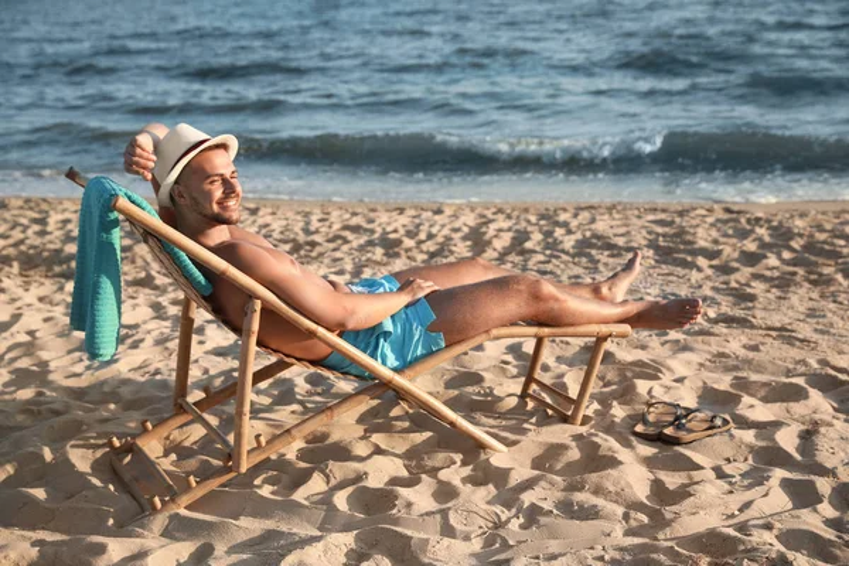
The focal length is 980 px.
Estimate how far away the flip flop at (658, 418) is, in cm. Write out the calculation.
Endpoints: (631, 432), (692, 410)
Actual size ≈ 24.8 cm
Size in pixels = √((692 − 631)² + (432 − 410)²) = 65 px
Depth = focal length × actual size ÷ size in pixels = 980 × 24.8 ÷ 65 = 373.9 cm
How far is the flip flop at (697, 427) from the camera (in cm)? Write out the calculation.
Endpoints: (660, 438), (728, 416)
Actual size ≈ 26.6 cm
Size in pixels = √((728 − 660)² + (438 − 416)²) = 71 px
Depth = focal length × actual size ÷ size in pixels = 980 × 26.6 ÷ 71 = 367.2 cm
